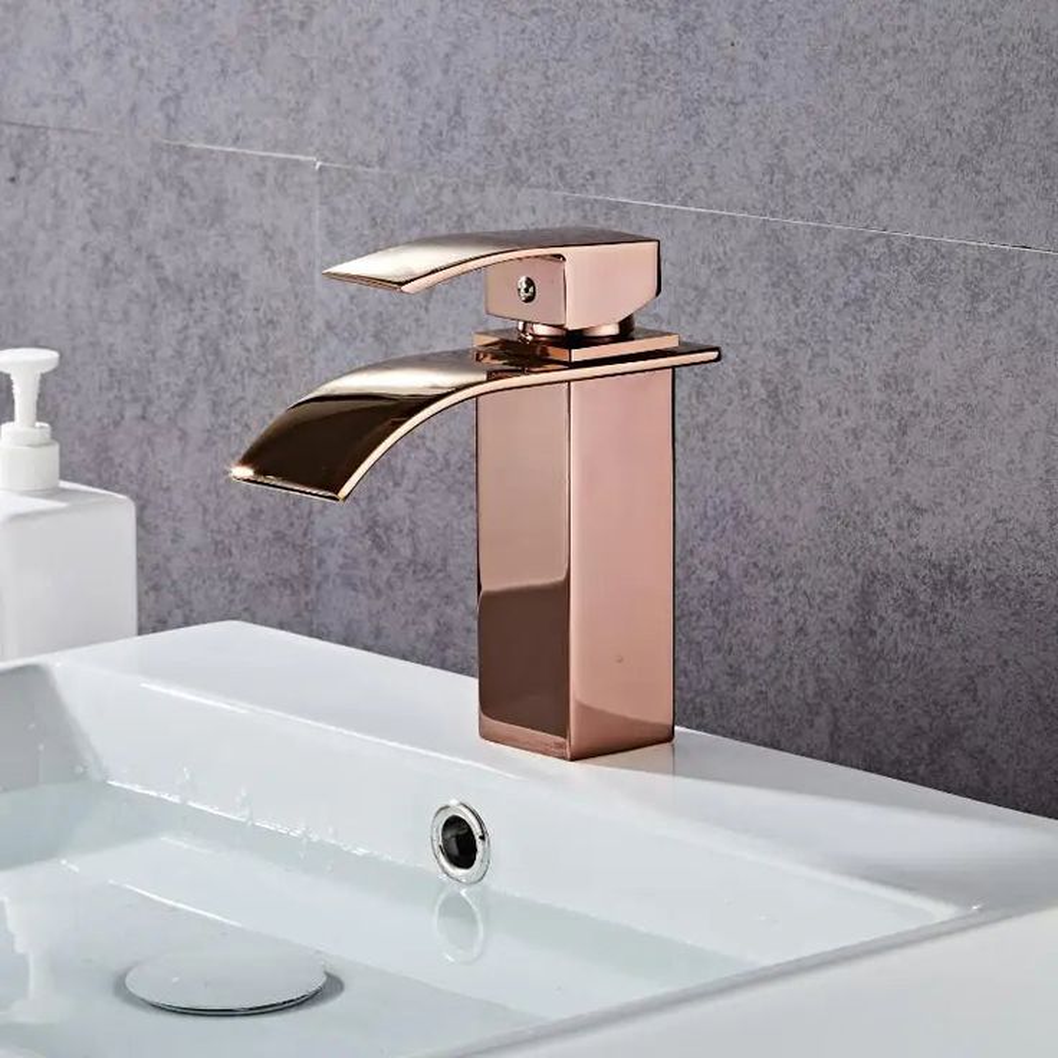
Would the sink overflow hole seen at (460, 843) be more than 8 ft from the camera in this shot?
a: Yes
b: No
b
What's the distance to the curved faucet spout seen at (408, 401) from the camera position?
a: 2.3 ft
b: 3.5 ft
b
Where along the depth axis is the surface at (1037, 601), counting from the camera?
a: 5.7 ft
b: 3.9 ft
b
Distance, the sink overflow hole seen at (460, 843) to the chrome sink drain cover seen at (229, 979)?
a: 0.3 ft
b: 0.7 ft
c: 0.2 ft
a
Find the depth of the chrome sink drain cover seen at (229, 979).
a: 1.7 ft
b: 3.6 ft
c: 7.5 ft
b
